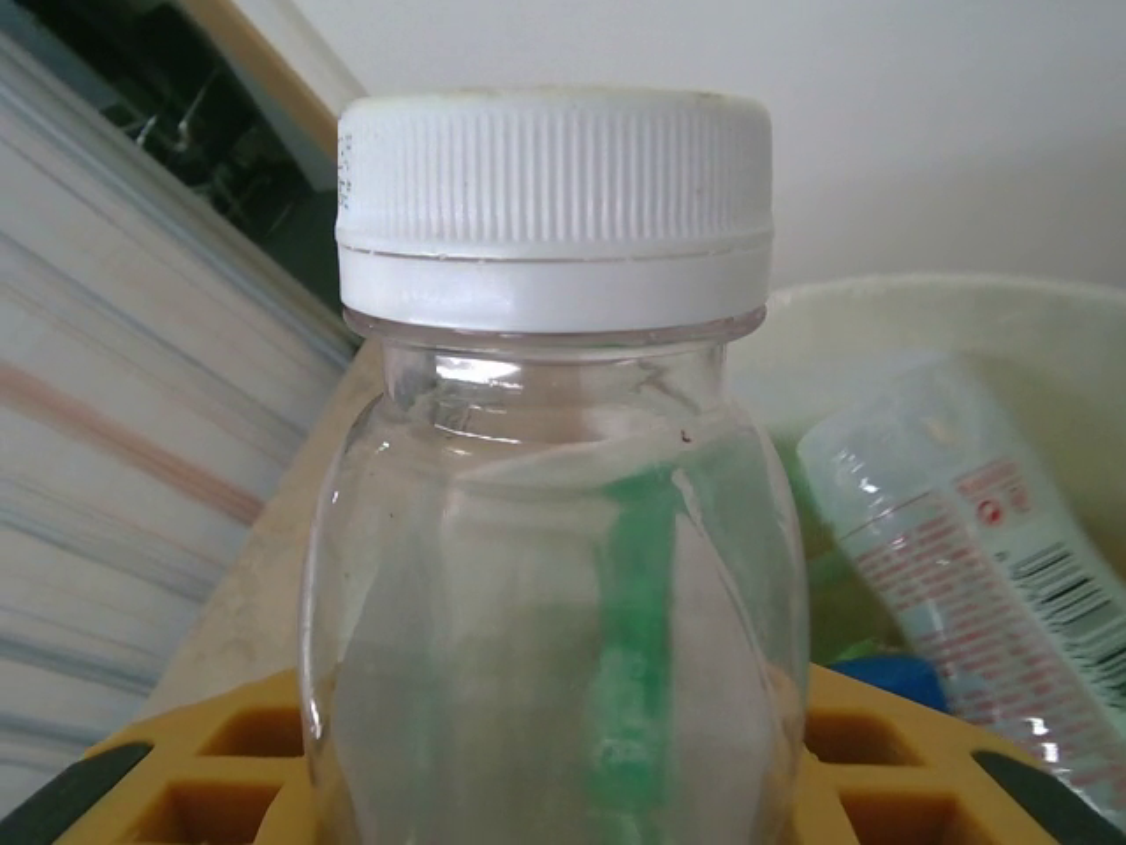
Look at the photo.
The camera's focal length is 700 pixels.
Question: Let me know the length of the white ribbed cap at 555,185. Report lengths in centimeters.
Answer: around 4.3 centimeters

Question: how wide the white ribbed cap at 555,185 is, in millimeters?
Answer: around 20 millimeters

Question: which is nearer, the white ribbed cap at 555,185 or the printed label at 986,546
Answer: the white ribbed cap

